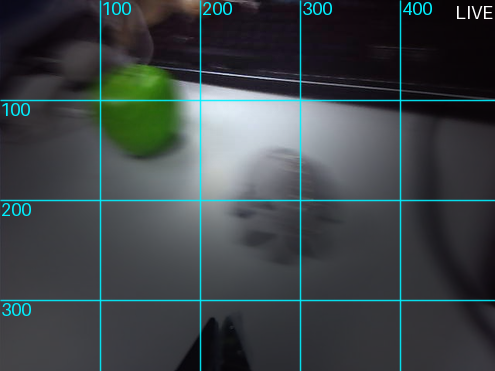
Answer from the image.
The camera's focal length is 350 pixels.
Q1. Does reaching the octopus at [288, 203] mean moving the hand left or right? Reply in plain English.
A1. Right.

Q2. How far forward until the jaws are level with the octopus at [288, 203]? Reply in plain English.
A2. Estimated 12.5 centimetres.

